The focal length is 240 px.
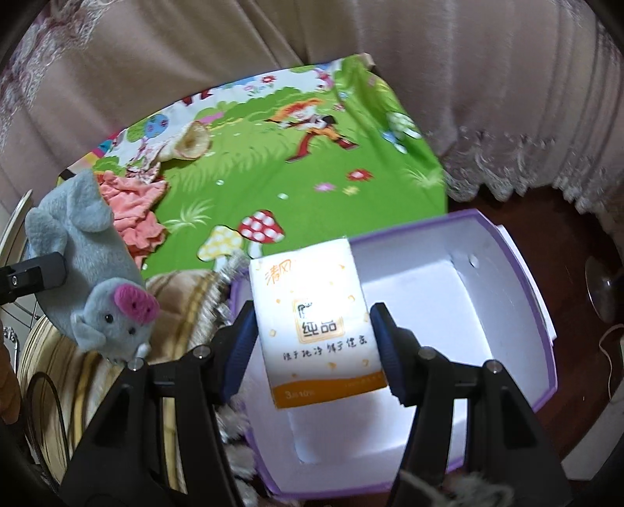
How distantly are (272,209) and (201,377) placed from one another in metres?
0.26

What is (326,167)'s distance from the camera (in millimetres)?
343

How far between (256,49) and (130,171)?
475 millimetres

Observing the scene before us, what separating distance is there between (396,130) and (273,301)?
0.35 meters

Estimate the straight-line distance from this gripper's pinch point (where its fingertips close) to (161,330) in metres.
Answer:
0.14

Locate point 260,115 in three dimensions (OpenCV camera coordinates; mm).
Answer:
(-130, -304, 508)

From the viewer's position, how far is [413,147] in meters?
0.33

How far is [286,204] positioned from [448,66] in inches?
26.15

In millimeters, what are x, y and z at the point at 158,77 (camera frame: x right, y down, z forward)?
(-464, -494, 471)

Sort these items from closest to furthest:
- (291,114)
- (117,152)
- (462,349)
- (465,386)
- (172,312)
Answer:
(465,386), (172,312), (462,349), (291,114), (117,152)

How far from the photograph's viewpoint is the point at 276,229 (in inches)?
11.28

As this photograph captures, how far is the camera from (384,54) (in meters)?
0.49

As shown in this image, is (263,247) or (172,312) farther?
(263,247)

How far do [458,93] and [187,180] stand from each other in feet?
2.66

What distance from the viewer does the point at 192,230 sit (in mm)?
310

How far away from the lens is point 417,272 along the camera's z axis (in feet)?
1.10

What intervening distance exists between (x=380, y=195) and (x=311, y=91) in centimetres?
42.4

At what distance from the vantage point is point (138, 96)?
1.627 ft

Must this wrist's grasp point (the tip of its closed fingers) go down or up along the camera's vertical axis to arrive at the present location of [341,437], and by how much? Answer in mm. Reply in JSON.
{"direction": "down", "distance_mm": 181}

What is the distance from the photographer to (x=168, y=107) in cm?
58.4

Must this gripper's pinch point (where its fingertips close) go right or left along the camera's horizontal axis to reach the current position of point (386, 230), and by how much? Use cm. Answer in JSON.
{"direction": "right", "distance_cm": 7.7}

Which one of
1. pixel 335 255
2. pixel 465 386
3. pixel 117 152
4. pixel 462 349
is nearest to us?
pixel 465 386

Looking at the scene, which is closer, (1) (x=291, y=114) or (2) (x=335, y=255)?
(2) (x=335, y=255)

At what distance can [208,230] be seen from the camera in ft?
1.00

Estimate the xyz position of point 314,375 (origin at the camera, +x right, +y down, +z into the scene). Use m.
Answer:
(0.000, 0.056, 0.091)

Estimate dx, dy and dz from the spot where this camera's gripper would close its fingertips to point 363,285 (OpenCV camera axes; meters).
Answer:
(0.068, 0.024, 0.205)

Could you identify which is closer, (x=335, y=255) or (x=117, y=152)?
(x=335, y=255)
